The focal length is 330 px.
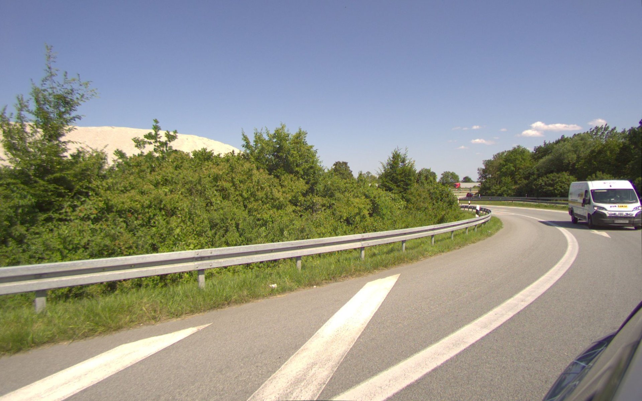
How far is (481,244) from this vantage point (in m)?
11.4

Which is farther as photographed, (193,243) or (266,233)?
(266,233)

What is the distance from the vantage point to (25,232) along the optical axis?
662 cm

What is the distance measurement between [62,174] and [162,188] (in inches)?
103

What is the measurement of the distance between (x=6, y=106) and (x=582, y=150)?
75.6 metres

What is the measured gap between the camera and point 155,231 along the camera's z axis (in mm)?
8473

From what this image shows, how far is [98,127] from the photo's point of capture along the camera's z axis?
28633 millimetres

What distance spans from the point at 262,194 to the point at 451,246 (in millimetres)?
6205

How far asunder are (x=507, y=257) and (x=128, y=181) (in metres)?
10.3

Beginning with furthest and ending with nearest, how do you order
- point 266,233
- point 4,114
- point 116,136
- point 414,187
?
point 116,136 > point 414,187 > point 266,233 > point 4,114

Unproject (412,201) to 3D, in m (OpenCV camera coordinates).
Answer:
(5.41, 0.25, 18.70)

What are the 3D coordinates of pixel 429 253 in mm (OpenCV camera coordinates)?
(3170, 1548, 9333)

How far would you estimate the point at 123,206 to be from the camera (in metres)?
7.55

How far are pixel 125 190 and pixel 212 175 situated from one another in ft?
8.85

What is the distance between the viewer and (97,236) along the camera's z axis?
20.3 ft

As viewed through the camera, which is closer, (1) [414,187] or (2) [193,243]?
(2) [193,243]

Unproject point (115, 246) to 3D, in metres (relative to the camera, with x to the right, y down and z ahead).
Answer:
(-4.06, 0.98, 6.71)

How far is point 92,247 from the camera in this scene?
6587 mm

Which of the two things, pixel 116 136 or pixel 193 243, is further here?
pixel 116 136

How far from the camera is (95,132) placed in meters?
28.0

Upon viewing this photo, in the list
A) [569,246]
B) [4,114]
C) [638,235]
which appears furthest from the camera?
[638,235]

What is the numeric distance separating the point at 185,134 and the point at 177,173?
22.4 metres

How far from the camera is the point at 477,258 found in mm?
8833
